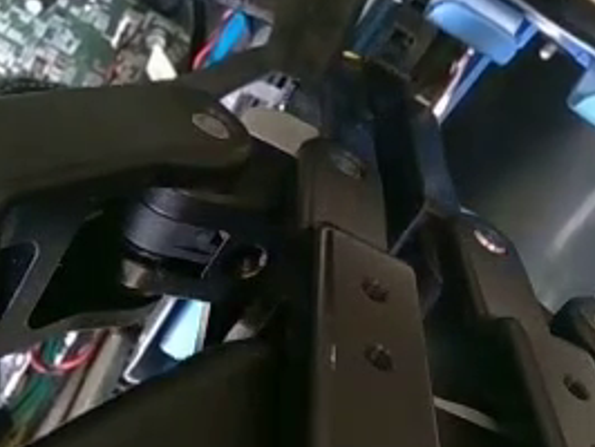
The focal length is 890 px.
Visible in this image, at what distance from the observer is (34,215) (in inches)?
3.60

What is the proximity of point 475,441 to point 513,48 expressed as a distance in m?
0.081

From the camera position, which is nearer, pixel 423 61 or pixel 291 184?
pixel 291 184

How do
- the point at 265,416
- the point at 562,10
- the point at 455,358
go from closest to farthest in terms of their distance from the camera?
the point at 265,416 < the point at 455,358 < the point at 562,10

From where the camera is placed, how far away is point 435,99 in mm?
167

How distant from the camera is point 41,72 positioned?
0.311 m

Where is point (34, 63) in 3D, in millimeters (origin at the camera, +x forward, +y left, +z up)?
(310, 92, 56)

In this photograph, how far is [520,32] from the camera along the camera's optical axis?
155 mm

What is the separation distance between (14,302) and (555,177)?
155mm

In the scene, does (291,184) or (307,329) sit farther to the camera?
(291,184)

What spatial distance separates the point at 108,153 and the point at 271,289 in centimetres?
2.4

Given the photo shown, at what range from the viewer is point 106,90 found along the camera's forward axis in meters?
0.108

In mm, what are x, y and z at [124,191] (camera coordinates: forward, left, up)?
(101, 19, 4)

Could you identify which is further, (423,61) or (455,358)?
(423,61)

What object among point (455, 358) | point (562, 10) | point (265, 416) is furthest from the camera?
point (562, 10)

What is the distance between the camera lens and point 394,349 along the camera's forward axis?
0.288ft

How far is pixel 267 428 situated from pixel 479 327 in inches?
1.39

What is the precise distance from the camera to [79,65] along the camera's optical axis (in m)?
0.309

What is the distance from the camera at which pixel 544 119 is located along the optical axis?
235mm

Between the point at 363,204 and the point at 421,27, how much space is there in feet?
0.174

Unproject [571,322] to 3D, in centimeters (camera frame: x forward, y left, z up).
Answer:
(11.6, -3.6, -1.3)

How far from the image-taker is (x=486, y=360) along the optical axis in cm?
10.2

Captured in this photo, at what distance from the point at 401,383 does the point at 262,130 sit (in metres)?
0.054
